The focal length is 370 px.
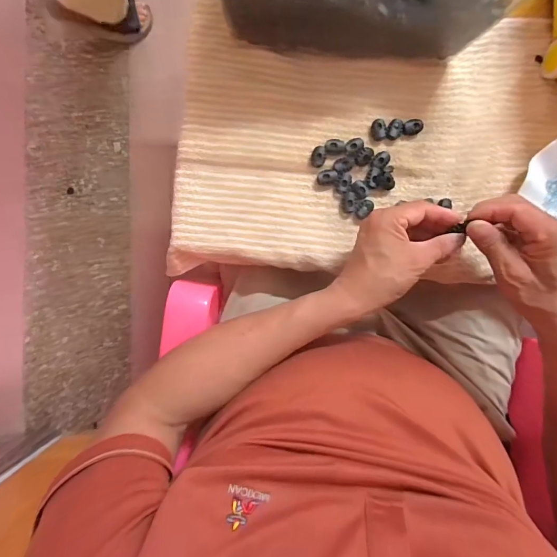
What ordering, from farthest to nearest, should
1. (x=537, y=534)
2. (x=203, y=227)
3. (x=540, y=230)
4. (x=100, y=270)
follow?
(x=100, y=270), (x=203, y=227), (x=540, y=230), (x=537, y=534)

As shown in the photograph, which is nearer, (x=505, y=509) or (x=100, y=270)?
(x=505, y=509)

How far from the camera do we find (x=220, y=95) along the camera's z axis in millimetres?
418

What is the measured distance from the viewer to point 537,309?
1.090ft

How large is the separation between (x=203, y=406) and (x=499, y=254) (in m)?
0.30

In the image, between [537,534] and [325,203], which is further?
[325,203]

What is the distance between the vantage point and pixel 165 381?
0.34 metres

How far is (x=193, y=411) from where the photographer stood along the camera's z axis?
1.127 ft

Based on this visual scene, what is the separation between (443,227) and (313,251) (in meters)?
0.14

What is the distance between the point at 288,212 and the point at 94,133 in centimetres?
73.3

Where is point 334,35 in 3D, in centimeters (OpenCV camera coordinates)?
(6.3, -27.5, 42.0)

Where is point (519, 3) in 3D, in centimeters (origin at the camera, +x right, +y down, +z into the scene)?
(28.2, -32.1, 43.5)

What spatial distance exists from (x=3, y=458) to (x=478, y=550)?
2.675 ft

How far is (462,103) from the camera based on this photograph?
432 millimetres

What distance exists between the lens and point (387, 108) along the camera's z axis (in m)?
0.43

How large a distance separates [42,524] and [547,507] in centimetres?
50.3

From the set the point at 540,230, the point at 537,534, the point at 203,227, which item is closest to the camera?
the point at 537,534

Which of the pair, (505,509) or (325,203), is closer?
(505,509)

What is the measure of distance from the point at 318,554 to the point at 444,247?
271mm

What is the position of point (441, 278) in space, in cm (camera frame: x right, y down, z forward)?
(18.8, 0.0, 43.2)

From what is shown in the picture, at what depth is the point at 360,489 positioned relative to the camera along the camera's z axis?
0.27 m

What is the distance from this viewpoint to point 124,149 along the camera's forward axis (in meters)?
0.92

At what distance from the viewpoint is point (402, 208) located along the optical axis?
1.140 feet
